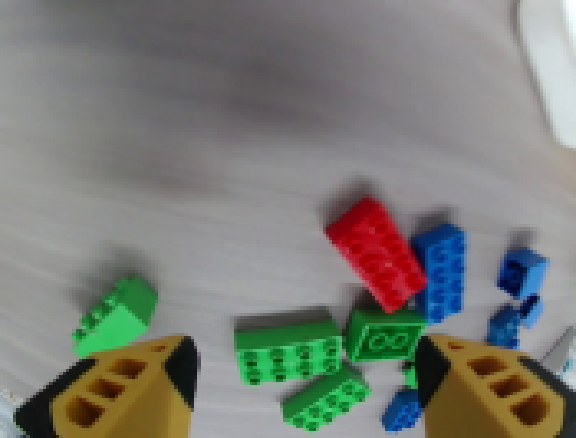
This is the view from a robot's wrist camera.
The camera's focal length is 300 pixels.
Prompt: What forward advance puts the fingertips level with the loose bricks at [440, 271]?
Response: 7.4 cm

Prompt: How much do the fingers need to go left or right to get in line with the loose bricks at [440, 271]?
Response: Right 8.5 cm

